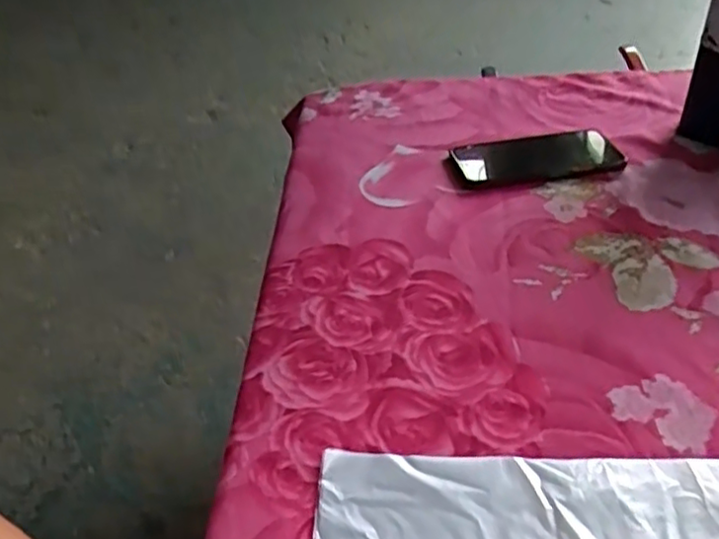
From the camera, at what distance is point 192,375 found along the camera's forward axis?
117.6 centimetres

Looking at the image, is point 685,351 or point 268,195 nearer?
point 685,351

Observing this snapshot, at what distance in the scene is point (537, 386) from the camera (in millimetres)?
435

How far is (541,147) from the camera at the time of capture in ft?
2.10

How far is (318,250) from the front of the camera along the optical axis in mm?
562

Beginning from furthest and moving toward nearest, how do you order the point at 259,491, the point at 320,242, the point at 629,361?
the point at 320,242 > the point at 629,361 > the point at 259,491

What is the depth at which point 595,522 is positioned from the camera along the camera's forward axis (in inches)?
14.19

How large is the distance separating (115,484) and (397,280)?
0.80 metres

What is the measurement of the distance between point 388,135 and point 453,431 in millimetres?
381

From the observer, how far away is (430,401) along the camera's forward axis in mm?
431

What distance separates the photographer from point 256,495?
39.1 cm

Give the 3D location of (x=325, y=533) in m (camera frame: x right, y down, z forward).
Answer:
(-0.019, 0.148, 0.363)

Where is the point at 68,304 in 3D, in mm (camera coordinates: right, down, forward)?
(-606, 73, 1351)

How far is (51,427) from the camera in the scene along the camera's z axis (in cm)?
111.6

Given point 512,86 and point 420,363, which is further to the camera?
point 512,86

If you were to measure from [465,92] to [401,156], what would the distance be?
0.15 meters

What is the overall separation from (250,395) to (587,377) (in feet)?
0.76

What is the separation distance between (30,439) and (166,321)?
0.34 meters

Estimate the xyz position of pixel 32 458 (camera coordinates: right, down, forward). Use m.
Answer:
(-0.555, 0.321, 1.100)

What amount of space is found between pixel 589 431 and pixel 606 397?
3.2 cm

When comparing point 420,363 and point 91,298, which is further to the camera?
point 91,298

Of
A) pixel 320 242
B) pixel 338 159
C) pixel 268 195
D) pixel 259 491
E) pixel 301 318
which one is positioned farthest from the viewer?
pixel 268 195

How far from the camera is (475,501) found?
0.37 metres
